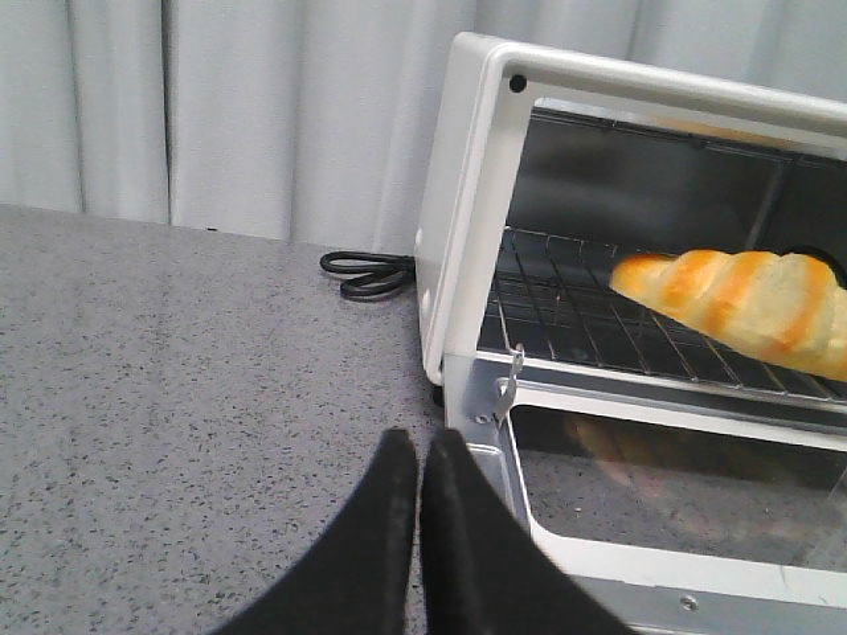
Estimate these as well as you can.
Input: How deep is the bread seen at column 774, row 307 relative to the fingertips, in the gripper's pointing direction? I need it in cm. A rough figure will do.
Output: About 20 cm
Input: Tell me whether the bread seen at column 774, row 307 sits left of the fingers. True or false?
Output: False
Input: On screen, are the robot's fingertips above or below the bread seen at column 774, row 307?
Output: Below
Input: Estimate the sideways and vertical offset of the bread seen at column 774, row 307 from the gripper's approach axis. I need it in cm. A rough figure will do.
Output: Right 18 cm / down 5 cm
